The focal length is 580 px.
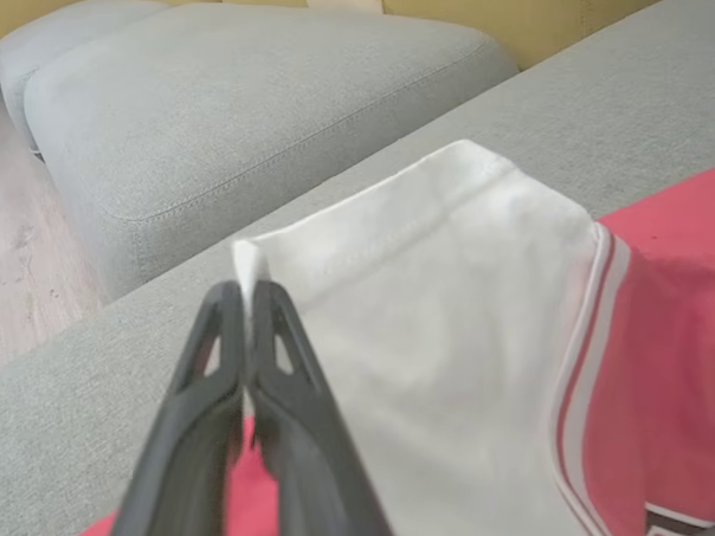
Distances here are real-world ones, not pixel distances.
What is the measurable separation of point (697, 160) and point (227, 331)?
33.9cm

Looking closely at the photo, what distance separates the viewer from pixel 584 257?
17.9cm

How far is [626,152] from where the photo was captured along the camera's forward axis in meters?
0.372

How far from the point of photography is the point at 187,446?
6.8 cm

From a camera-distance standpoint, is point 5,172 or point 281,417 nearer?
point 281,417

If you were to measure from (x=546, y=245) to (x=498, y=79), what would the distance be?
2.051 ft

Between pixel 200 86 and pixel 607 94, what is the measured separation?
520 millimetres

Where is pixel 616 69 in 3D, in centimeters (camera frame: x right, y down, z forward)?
(19.9, -15.6, 48.6)

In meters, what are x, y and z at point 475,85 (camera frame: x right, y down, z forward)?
(0.138, -0.220, 0.722)

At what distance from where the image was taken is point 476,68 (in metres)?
0.727

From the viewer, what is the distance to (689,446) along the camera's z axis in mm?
203

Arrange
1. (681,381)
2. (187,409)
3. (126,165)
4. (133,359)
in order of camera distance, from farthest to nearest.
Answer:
(126,165) > (133,359) > (681,381) > (187,409)

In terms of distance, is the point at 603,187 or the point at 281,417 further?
the point at 603,187

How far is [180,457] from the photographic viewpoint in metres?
0.067

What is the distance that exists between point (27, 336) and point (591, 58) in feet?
3.336

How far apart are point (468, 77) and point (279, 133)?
0.245m

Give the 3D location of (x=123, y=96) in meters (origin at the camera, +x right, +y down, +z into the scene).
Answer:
(-0.358, -0.267, 0.835)

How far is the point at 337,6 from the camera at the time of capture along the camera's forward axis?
1081 millimetres

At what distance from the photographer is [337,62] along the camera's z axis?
725mm

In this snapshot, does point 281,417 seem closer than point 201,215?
Yes

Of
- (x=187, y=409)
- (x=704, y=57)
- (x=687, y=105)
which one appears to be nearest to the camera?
(x=187, y=409)

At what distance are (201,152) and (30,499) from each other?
443mm

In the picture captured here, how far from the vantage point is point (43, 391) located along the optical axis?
1.067 feet
